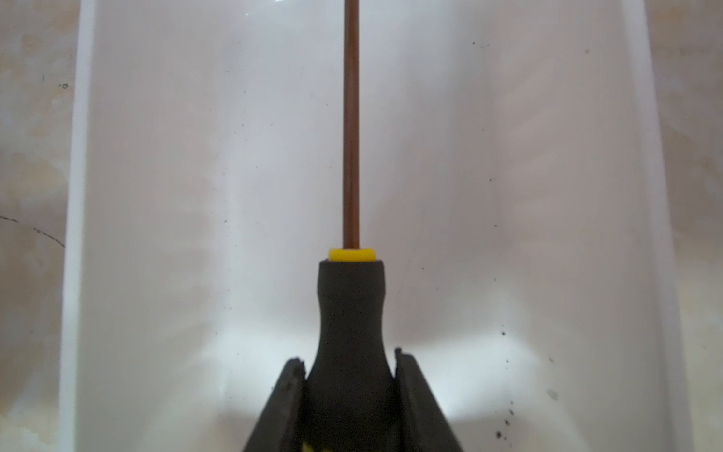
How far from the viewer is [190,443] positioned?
14.0cm

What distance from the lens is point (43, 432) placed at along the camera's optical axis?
0.550 feet

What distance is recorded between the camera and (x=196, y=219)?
0.477 ft

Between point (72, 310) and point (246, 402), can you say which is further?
point (246, 402)

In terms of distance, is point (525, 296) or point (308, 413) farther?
point (525, 296)

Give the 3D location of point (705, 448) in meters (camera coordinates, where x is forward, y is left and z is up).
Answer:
(0.137, -0.131, -0.079)

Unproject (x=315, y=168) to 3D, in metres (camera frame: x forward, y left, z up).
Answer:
(0.155, 0.022, 0.026)

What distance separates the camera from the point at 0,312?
174 millimetres

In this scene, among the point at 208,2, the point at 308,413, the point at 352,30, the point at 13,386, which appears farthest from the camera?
the point at 13,386

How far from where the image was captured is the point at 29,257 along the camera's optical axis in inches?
6.82

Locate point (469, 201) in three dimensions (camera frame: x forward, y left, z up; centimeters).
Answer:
(14.7, -4.8, 1.1)

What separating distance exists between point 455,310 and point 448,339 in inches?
0.47

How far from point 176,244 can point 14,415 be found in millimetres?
141

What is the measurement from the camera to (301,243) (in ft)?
0.506

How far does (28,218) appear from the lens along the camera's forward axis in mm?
174

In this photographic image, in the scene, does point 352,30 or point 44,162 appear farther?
point 44,162

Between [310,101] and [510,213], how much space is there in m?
0.104

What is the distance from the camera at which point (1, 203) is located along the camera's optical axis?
17.7 centimetres

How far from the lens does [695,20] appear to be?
0.141 metres

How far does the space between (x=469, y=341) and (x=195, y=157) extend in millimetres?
144

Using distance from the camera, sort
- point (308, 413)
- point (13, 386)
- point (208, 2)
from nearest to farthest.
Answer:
point (308, 413)
point (208, 2)
point (13, 386)

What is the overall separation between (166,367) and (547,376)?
14.9 cm

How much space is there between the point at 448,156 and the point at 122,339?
0.472 feet
